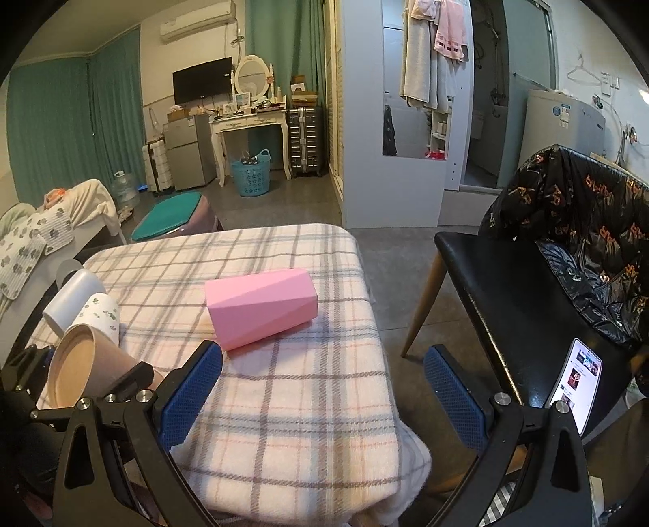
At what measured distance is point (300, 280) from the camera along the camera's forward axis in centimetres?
22.5

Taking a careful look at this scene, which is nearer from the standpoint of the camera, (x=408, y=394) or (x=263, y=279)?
(x=263, y=279)

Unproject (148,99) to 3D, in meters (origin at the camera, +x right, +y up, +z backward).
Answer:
(-2.166, 2.131, -1.935)

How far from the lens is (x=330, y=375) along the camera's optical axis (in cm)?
20.2

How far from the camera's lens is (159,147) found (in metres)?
2.02

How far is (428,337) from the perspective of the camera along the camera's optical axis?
2.791ft

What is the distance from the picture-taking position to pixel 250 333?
205mm

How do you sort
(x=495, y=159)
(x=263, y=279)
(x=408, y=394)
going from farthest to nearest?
(x=495, y=159) > (x=408, y=394) > (x=263, y=279)

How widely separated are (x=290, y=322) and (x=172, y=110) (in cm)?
289.8

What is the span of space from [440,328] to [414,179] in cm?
85.5

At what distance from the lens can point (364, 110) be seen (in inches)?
41.43

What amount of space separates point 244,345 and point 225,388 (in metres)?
0.05

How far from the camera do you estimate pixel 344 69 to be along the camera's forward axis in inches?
35.91

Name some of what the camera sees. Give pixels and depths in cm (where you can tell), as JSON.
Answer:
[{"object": "black chair", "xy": [523, 308], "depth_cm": 32.7}, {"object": "phone", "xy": [574, 385]}]

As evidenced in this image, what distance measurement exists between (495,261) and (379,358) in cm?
39.4

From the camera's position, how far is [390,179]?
1290 millimetres

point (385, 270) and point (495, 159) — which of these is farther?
point (495, 159)

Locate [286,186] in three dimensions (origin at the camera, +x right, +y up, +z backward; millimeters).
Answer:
(-348, 792, -2178)
